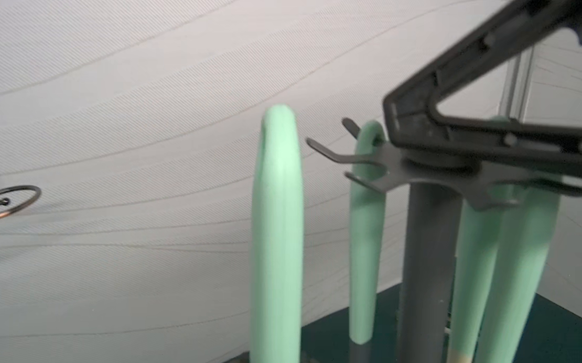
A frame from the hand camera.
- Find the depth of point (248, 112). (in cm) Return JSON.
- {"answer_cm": 44.9}
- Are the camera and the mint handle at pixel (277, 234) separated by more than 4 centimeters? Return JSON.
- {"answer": true}
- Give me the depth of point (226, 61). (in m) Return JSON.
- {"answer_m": 0.415}
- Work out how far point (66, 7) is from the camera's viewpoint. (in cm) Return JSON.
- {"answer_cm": 32.0}
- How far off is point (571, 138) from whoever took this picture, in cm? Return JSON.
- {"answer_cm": 8.0}
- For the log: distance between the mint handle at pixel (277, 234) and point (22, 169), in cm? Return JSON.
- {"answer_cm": 36.9}
